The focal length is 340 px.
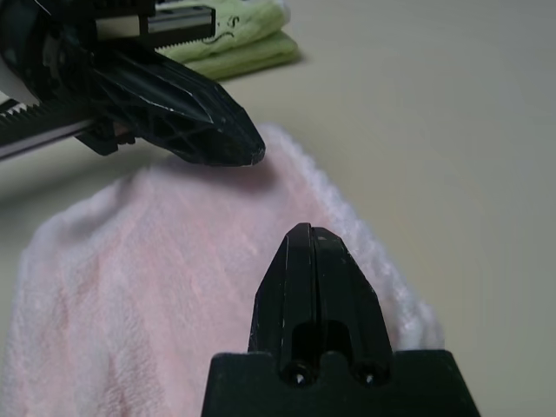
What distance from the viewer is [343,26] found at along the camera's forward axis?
47.3cm

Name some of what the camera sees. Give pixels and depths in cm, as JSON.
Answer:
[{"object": "towel", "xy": [166, 261], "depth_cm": 15.7}]

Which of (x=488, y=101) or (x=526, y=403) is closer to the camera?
(x=526, y=403)

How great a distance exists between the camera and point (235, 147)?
137 millimetres

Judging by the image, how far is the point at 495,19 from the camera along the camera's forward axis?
471mm

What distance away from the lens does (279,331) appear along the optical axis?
78mm

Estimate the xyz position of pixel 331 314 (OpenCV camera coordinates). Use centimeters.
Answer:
(1.3, 2.4, 8.0)

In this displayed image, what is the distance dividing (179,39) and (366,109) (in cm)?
17.9

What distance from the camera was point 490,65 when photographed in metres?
0.359

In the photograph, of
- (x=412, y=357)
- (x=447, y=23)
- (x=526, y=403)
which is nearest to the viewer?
(x=412, y=357)

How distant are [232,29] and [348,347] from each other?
348 millimetres

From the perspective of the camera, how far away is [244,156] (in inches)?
5.47

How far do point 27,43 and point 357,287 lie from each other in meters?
0.159

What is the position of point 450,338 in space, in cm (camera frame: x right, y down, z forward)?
(7.7, 5.6, 15.0)

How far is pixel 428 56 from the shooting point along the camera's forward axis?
384 mm

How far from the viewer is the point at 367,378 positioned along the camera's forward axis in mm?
64

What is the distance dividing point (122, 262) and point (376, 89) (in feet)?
0.911

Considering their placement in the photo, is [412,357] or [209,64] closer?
[412,357]
